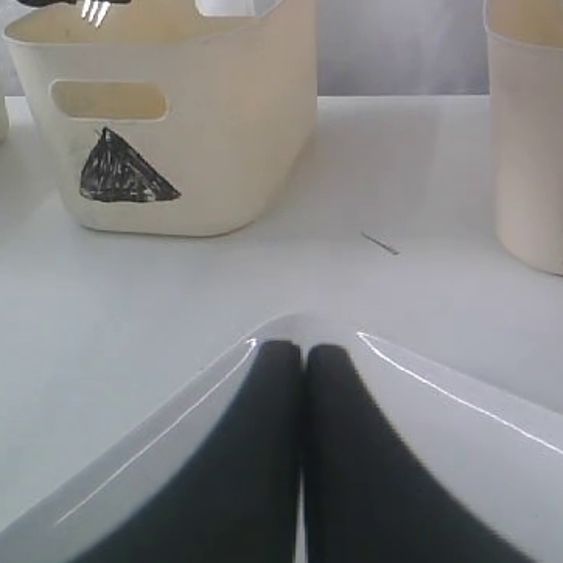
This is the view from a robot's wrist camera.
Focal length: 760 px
Distance from the claw tips to the white plate near <554, 472> is estimated at 267 millimetres.
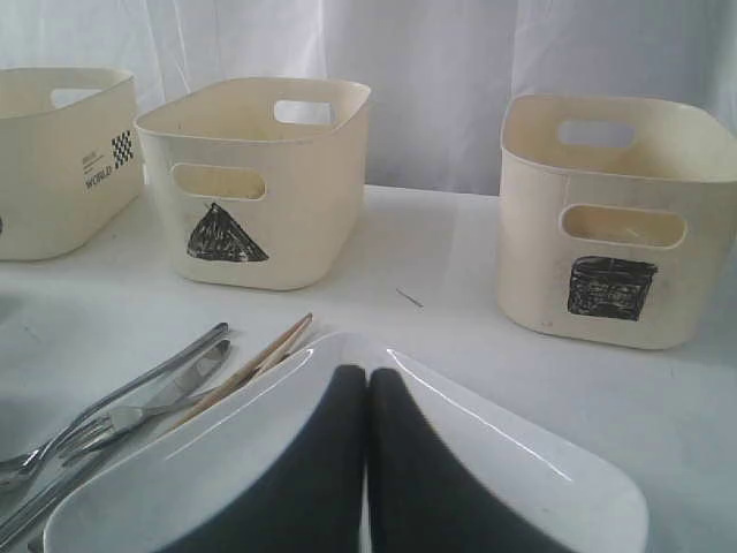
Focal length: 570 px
Distance from the claw tips to the big white plate near <507, 462> is estimated at 251 millimetres.
